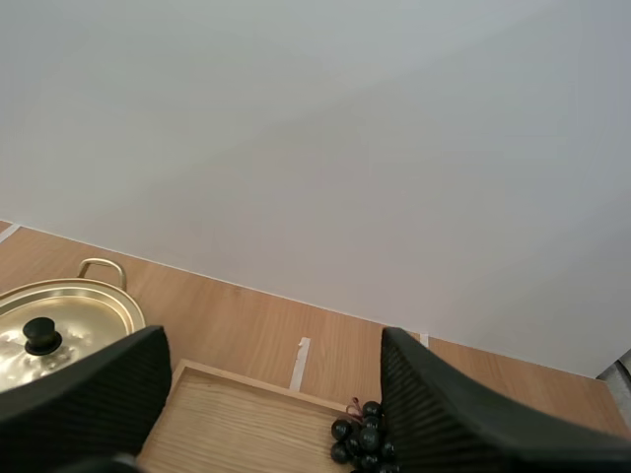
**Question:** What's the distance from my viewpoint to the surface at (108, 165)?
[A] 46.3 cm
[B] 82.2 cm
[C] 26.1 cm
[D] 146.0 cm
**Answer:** [A]

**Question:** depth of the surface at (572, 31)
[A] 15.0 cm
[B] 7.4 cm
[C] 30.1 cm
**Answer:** [C]

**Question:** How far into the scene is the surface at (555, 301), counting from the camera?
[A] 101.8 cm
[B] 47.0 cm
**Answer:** [B]

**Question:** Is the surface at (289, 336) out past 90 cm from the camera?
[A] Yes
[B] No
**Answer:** [B]

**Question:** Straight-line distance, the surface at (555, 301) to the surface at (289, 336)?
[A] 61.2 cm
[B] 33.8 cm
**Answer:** [B]

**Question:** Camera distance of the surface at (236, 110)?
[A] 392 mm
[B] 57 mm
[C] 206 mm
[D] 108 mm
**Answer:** [A]

